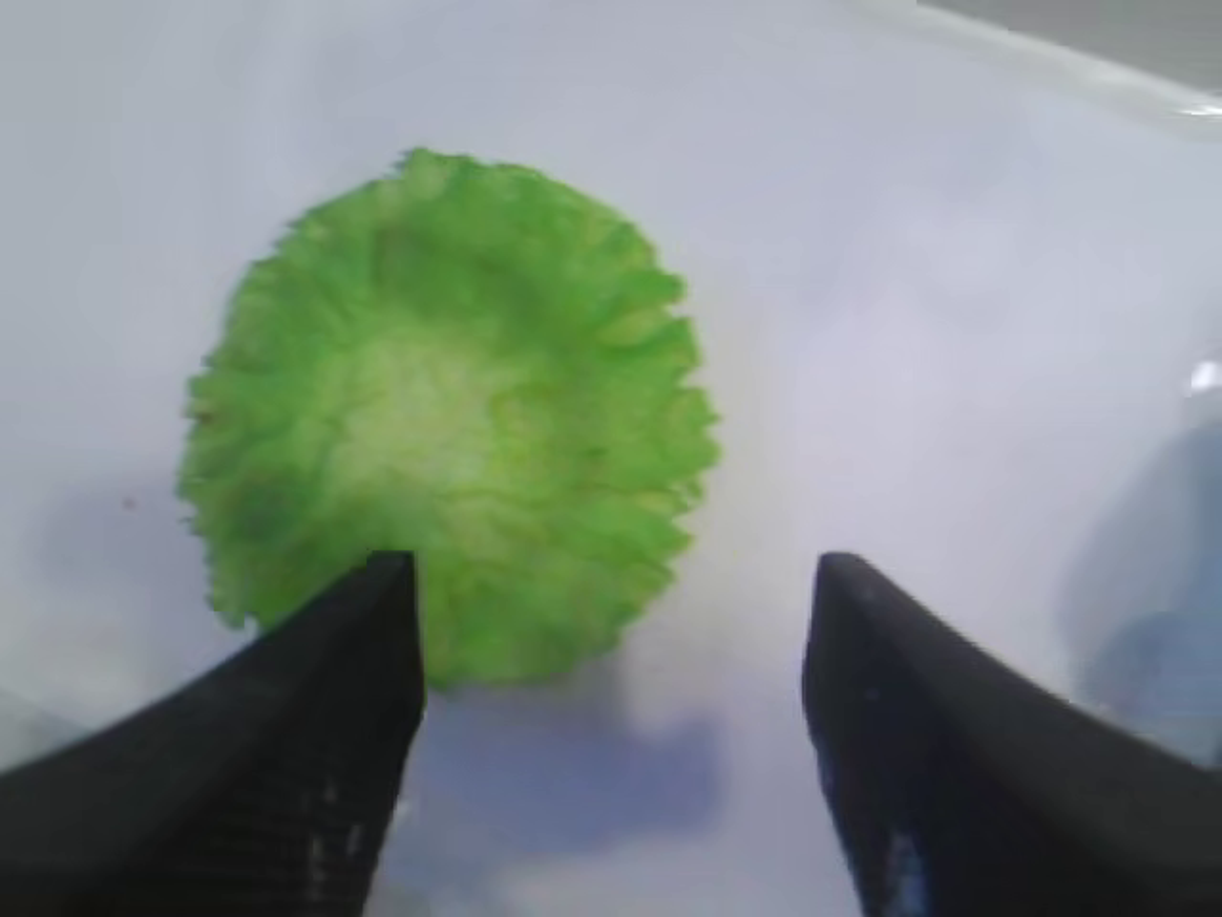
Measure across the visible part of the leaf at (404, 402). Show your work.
True size ~ 11.2 cm
Edge pixels: (217, 343), (701, 496)
Apparent size = sqrt((701 - 217)**2 + (496 - 343)**2) = 508 px
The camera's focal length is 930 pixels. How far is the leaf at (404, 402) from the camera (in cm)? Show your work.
Depth = focal length * true size / apparent size = 930 * 11.2 / 508 = 20.5 cm
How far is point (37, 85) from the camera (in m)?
0.236
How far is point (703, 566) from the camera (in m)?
0.214
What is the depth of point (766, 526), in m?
0.213
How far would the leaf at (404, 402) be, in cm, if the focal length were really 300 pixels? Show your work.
Depth = focal length * true size / apparent size = 300 * 11.2 / 508 = 6.6 cm
